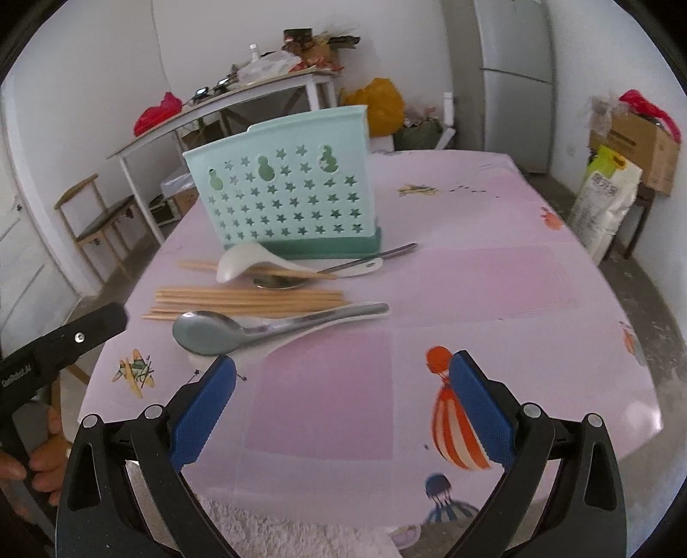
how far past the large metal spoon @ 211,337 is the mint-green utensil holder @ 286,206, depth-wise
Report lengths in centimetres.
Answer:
around 4.3cm
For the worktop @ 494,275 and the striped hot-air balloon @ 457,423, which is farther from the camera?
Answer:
the worktop
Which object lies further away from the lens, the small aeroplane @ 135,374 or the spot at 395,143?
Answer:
the spot at 395,143
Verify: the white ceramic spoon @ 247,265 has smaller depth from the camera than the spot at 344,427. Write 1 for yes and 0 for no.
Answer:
0
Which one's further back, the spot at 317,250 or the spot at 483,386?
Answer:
the spot at 317,250
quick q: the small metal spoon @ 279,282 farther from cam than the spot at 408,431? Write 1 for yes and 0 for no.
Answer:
1
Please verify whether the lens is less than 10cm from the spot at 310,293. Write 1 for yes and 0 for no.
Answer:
0
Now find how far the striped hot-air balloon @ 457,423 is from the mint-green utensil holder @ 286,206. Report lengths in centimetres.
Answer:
around 22.6cm
